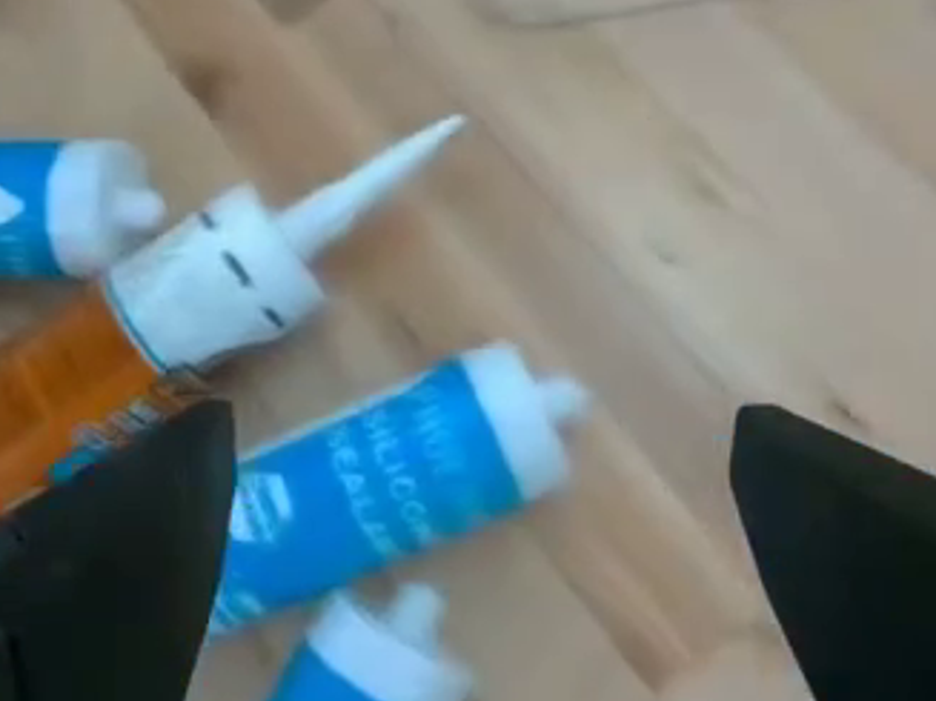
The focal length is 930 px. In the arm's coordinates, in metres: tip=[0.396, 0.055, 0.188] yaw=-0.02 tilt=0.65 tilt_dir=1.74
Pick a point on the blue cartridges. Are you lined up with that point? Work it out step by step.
Blue cartridges: at (379, 467)
Going straight down, the gripper lands at: (514, 497)
Offset right in the image: about -0.038 m
Offset up in the image: about 0.008 m
Image right, in the arm's axes = (cos(yaw), sin(yaw)) = (cos(-0.02), sin(-0.02)) = (1.000, -0.020)
Image up, in the arm's axes = (-sin(yaw), cos(yaw)) = (0.020, 1.000)
Move = offset right * image right + offset up * image up = -0.038 * (1.000, -0.020) + 0.008 * (0.020, 1.000) = (-0.038, 0.009) m
Target = tip + move = (0.396, 0.055) + (-0.038, 0.009) = (0.358, 0.064) m
Distance to move = sqrt((-0.038)^2 + 0.009^2) = 0.039 m
Lined up (within 0.02 m)? 0.039 >= 0.02, so no
